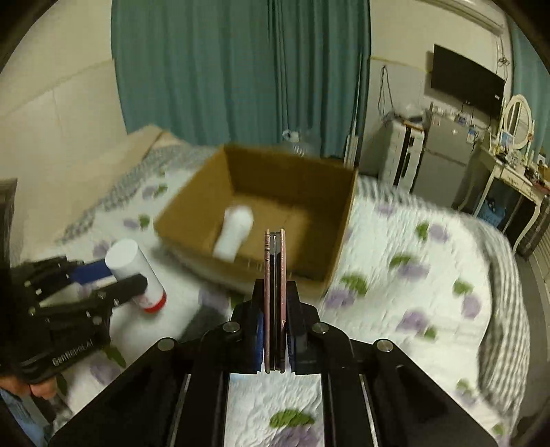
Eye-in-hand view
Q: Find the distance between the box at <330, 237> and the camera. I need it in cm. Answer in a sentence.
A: In camera coordinates, the box at <330, 237> has a depth of 33.6 cm.
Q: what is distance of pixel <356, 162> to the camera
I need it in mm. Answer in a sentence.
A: Pixel <356, 162> lies at roughly 1965 mm from the camera.
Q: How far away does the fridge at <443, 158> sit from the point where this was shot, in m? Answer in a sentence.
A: The estimated depth of the fridge at <443, 158> from the camera is 1.144 m.
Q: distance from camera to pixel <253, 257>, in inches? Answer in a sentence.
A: The estimated depth of pixel <253, 257> from the camera is 12.6 in.
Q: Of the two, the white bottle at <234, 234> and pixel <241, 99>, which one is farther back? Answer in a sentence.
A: Seen from the camera, of the white bottle at <234, 234> and pixel <241, 99> the further one is pixel <241, 99>.
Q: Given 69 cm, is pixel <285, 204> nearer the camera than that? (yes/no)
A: Yes.
